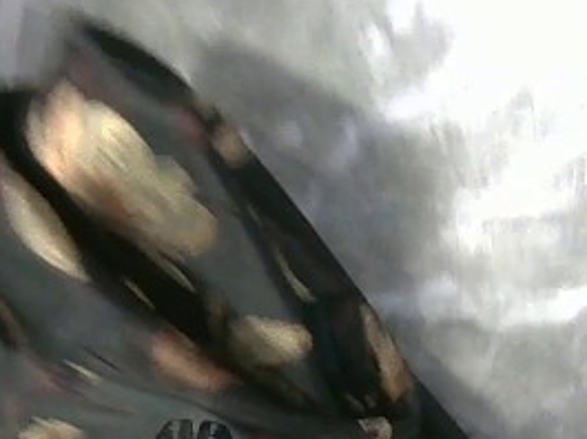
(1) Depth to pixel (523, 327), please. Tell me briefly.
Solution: Somewhere near 15.6 centimetres.
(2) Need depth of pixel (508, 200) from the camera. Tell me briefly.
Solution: Estimated at 15.4 centimetres.
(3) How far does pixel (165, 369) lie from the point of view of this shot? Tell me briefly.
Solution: Roughly 14.0 centimetres.
